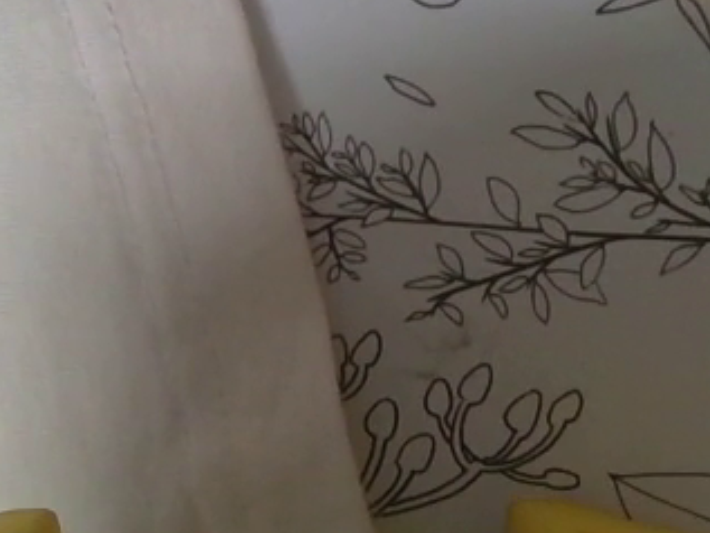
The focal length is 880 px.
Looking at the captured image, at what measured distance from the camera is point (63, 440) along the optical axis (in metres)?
0.105

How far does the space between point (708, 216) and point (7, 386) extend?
0.081 m

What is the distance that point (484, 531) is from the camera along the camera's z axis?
9.8cm

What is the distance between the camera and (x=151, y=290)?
0.099 metres

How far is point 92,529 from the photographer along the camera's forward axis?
10.6 cm

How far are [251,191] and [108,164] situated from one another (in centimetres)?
1.7

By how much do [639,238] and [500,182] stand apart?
0.048 ft

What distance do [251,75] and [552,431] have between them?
49mm

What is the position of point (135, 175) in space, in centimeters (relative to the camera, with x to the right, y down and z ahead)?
(-2.5, -1.0, 9.7)

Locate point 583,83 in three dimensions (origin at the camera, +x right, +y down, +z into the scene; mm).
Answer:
(22, -18, 87)

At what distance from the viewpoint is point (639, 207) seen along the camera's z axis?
0.089 metres

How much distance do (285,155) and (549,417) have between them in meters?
0.039

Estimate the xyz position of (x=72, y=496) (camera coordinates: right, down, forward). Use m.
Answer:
(-0.035, 0.028, 0.106)

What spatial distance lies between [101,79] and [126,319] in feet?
0.091

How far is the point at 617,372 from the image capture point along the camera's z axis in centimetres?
9.2

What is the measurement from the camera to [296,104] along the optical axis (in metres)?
0.093

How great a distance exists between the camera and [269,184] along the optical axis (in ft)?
0.309

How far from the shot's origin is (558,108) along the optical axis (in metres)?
0.088
